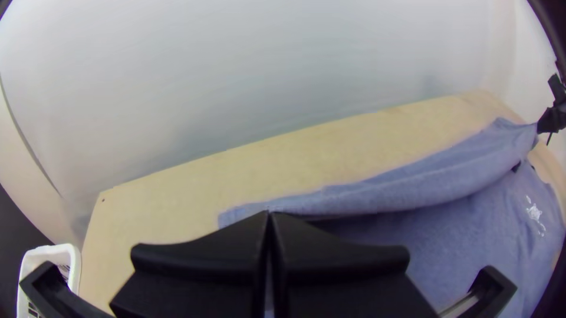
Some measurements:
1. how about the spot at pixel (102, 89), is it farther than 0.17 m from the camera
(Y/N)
Y
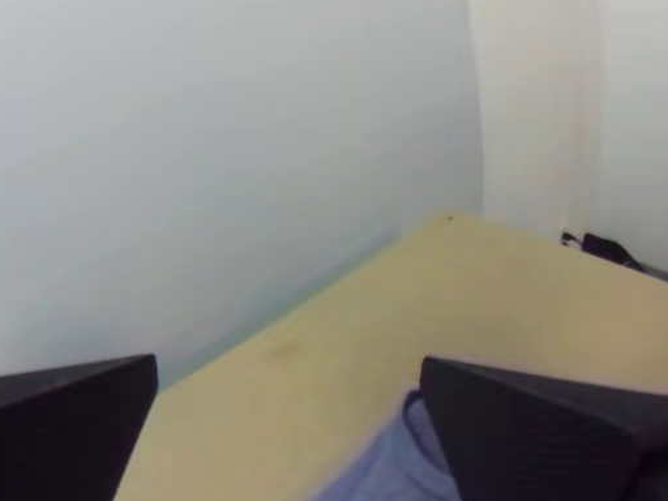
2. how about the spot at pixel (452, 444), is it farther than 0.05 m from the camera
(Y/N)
Y
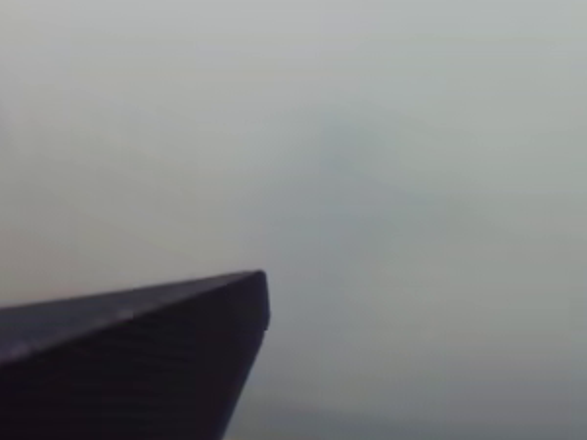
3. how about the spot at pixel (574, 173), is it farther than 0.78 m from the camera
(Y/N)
N
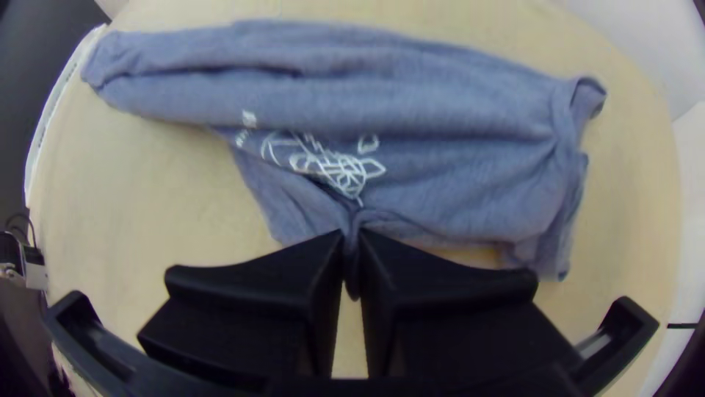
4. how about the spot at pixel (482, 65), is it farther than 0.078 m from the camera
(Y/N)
Y
